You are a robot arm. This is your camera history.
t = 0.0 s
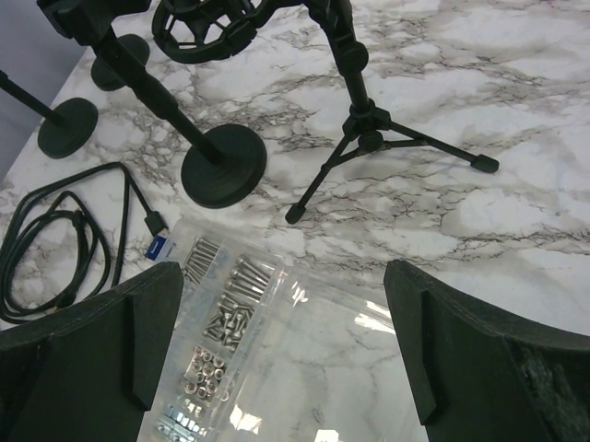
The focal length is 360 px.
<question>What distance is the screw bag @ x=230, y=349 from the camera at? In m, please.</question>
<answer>The screw bag @ x=230, y=349 sits about 0.342m away.</answer>
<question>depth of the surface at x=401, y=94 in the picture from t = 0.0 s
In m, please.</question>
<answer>0.392m, roughly.</answer>
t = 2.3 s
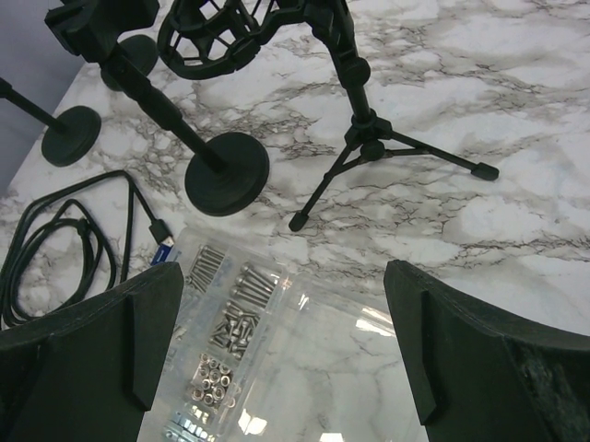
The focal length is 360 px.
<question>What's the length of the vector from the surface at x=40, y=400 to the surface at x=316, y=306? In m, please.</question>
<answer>About 0.287m, straight-line.</answer>
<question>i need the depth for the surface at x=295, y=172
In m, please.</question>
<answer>Its depth is about 0.410m.</answer>
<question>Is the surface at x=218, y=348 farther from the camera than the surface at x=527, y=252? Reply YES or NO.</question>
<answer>YES</answer>
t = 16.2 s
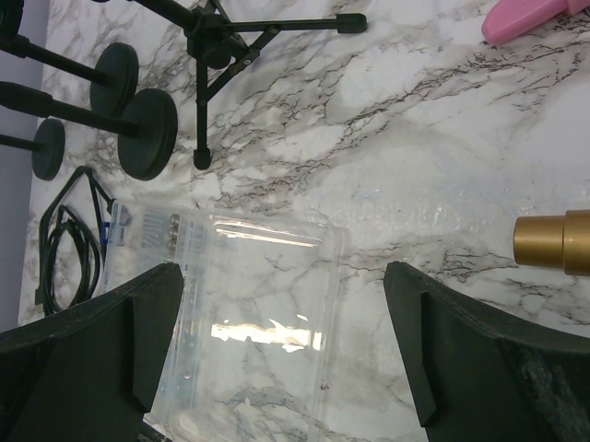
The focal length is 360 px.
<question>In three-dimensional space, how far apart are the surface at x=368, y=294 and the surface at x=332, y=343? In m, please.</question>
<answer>It comes to 0.047m.</answer>
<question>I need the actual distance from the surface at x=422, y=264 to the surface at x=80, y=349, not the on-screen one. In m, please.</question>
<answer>It's about 0.195m.</answer>
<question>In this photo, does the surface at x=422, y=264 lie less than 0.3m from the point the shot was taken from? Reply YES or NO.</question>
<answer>YES</answer>
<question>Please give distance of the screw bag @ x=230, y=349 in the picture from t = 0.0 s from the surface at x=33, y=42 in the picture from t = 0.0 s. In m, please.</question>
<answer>roughly 0.666m</answer>
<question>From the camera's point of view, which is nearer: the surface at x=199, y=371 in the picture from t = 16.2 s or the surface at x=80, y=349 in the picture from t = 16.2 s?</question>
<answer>The surface at x=80, y=349 in the picture from t = 16.2 s is nearer the lens.</answer>
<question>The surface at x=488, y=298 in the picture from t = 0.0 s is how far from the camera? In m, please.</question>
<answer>Close to 0.289m.</answer>
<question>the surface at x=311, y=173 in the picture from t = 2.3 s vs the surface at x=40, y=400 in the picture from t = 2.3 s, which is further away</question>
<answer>The surface at x=311, y=173 in the picture from t = 2.3 s, by depth.</answer>
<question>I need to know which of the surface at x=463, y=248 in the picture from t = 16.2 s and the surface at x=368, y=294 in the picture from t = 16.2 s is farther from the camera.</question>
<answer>The surface at x=368, y=294 in the picture from t = 16.2 s is the farther one.</answer>
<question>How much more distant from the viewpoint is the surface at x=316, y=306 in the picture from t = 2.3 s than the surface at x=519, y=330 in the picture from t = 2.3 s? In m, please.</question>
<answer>Just about 0.267m.</answer>
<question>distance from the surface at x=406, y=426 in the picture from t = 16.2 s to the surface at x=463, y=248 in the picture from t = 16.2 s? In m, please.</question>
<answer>~0.117m</answer>
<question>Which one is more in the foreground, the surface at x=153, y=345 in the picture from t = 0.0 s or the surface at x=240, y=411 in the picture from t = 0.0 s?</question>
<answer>The surface at x=153, y=345 in the picture from t = 0.0 s, it seems.</answer>
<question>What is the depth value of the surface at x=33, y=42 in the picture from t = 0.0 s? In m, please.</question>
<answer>0.634m, roughly.</answer>
